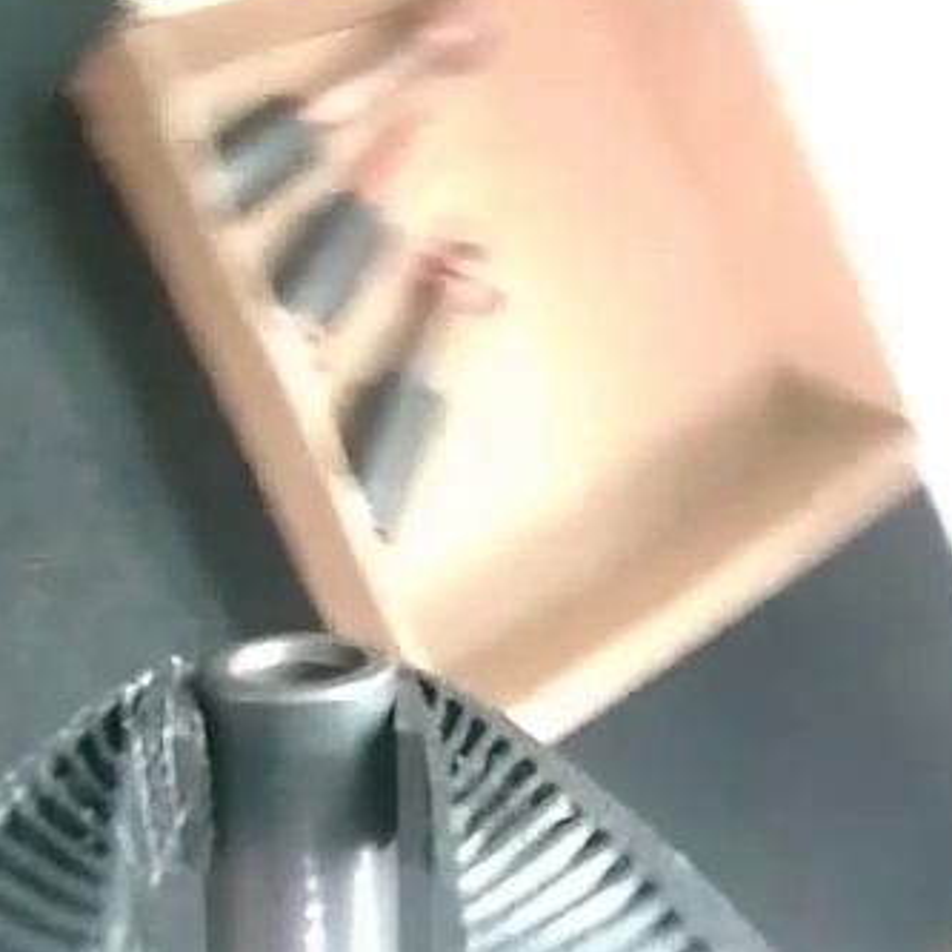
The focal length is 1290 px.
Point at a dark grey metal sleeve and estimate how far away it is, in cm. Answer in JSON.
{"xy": [301, 896], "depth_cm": 12.1}
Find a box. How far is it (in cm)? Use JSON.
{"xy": [676, 424], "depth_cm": 30.9}
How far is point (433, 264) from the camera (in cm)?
27.9
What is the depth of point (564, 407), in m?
0.295
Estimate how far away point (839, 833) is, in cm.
33.9
